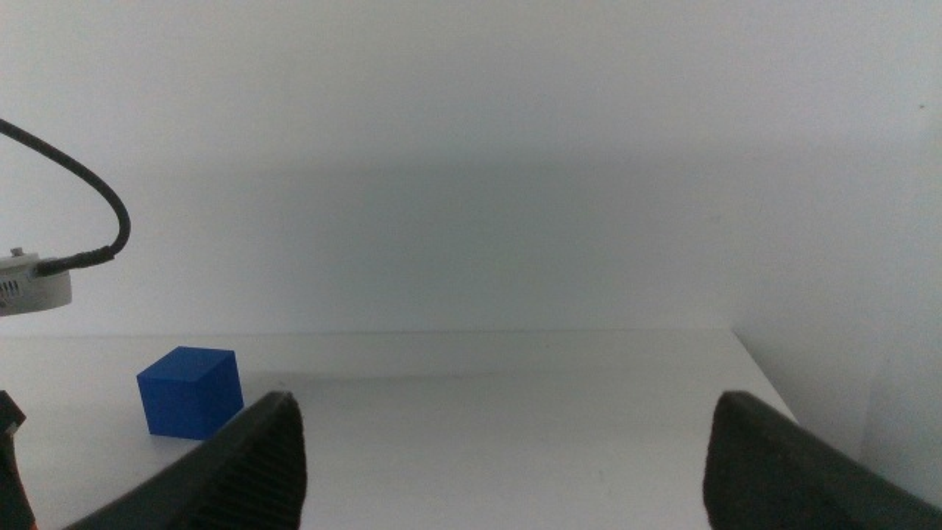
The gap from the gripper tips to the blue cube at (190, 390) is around 42.1cm.
